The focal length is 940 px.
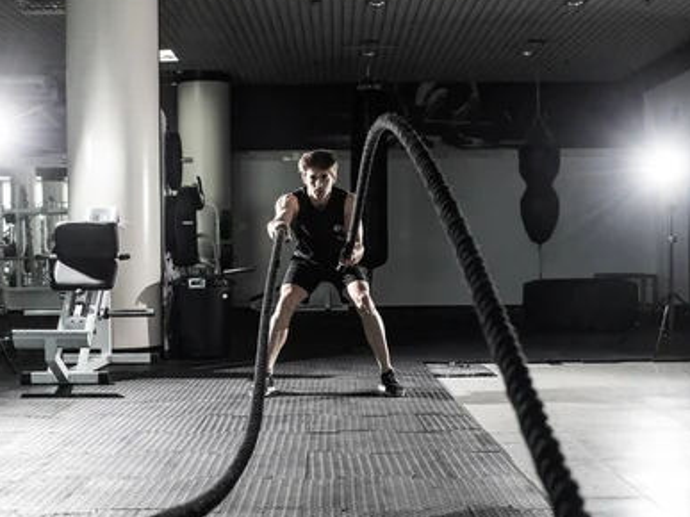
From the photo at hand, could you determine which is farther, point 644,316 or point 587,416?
point 644,316

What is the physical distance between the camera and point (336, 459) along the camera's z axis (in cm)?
362

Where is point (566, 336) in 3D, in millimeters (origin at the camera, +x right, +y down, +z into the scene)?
(2110, 741, 9034)

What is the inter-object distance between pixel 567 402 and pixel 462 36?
21.1 ft

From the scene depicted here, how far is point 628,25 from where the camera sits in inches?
402

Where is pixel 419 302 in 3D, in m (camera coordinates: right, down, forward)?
(1.08, 0.63, 13.56)

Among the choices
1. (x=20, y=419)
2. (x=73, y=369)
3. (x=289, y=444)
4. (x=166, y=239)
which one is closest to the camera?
(x=289, y=444)

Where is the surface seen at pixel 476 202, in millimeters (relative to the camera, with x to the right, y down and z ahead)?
(1890, -805, 13530)

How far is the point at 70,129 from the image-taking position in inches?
280

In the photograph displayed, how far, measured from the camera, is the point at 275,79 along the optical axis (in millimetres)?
13136

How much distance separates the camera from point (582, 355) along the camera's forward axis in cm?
726

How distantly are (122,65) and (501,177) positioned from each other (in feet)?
24.8

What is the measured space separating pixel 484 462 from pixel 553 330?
6.22 meters

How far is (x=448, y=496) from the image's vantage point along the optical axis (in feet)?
9.97

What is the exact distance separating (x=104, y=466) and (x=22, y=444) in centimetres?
66

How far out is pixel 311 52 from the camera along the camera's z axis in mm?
11360

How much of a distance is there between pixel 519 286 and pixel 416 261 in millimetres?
1506

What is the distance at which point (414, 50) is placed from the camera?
11322mm

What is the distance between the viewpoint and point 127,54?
7.14 m

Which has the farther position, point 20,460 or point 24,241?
point 24,241

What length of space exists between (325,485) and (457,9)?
281 inches

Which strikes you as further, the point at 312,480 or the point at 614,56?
the point at 614,56

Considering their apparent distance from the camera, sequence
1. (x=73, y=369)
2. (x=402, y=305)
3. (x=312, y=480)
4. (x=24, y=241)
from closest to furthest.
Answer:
(x=312, y=480)
(x=73, y=369)
(x=24, y=241)
(x=402, y=305)
